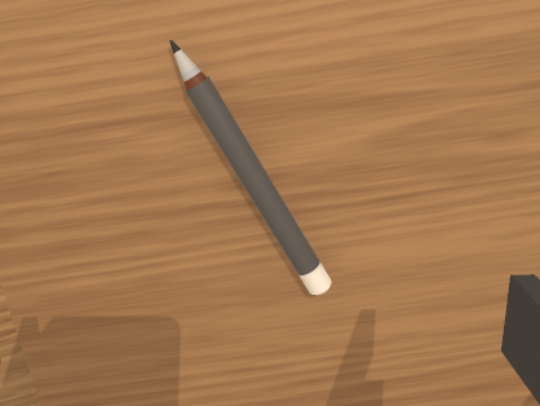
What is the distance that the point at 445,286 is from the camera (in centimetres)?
19.1

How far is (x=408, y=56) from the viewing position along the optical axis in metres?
0.164

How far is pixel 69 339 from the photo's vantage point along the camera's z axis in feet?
0.640

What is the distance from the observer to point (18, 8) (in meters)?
0.156

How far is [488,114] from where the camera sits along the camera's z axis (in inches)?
6.73

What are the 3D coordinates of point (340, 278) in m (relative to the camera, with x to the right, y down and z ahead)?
(0.022, 0.024, 0.189)

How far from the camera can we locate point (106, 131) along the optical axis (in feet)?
0.556

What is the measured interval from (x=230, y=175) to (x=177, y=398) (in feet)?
0.276

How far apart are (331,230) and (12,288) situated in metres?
0.105

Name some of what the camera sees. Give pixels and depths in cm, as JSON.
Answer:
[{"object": "pen", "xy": [252, 173], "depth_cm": 16.7}]

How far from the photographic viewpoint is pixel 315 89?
16.7 centimetres

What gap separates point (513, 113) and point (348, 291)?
74mm

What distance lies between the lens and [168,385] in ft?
0.665

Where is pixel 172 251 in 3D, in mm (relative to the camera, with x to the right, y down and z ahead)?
(-31, 15, 184)
